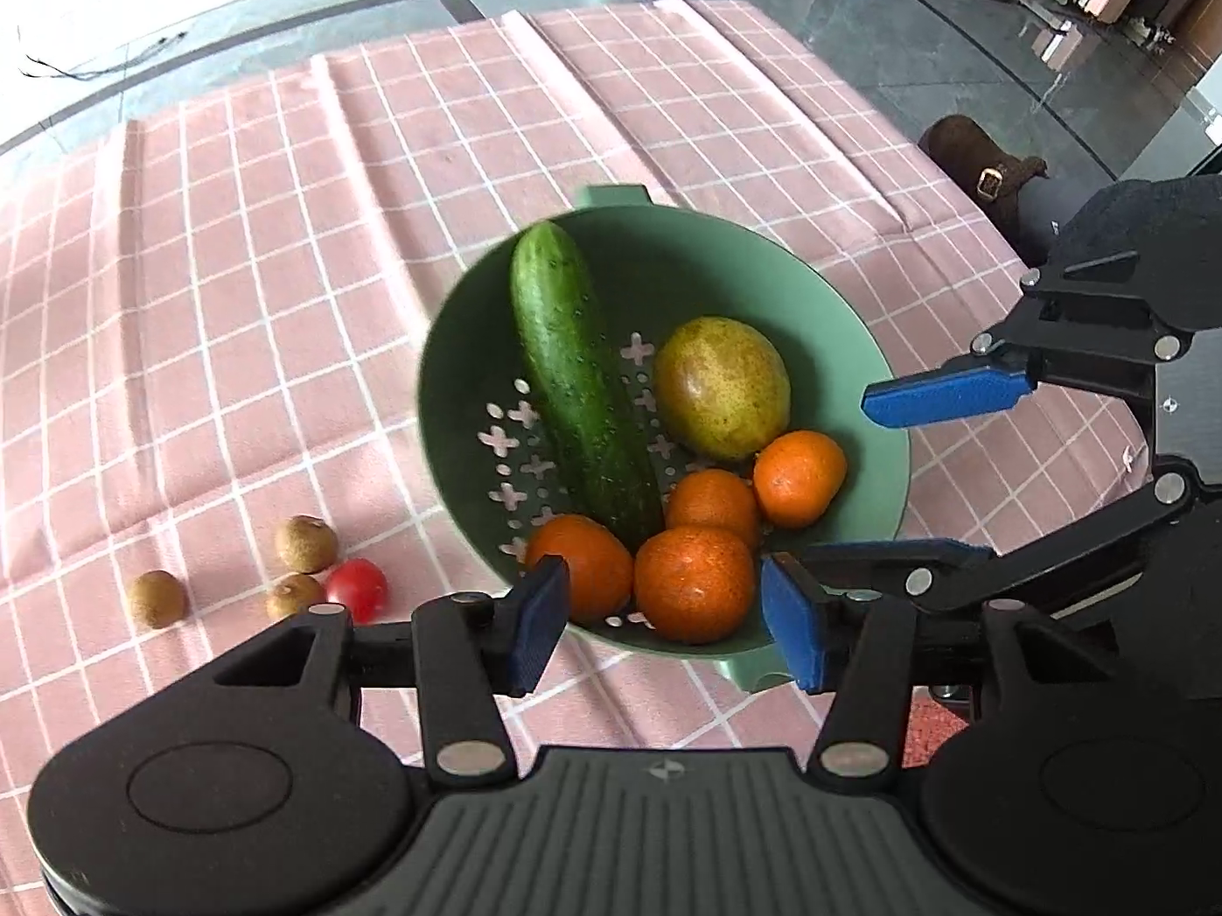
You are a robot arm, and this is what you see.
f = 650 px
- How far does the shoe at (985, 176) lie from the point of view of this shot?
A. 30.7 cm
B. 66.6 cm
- B
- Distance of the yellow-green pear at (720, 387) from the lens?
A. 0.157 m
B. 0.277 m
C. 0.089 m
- B
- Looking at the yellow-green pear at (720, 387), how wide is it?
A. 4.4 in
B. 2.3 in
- B
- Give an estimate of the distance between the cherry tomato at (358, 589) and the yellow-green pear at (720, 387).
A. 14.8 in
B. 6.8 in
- B
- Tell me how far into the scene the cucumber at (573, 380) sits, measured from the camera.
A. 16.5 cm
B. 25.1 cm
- B
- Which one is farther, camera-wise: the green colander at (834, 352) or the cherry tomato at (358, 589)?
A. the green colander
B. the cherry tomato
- A
